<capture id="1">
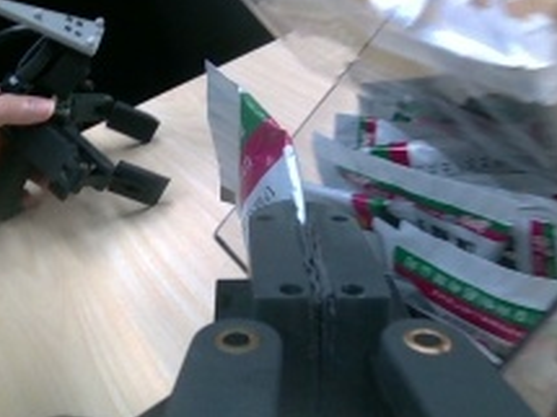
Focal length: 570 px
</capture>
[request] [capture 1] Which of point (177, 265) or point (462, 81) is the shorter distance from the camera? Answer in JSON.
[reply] {"answer": "point (462, 81)"}
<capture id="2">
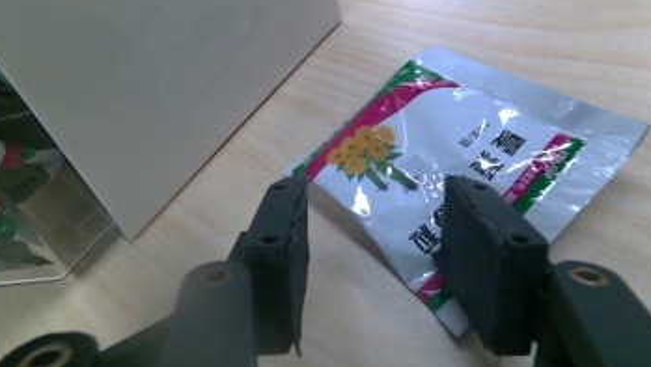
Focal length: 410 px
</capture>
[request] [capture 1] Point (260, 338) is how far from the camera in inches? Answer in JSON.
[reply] {"answer_in": 2.8}
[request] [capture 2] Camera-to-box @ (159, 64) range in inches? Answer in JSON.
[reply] {"answer_in": 4.9}
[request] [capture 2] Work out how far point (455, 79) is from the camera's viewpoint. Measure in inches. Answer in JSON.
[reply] {"answer_in": 5.3}
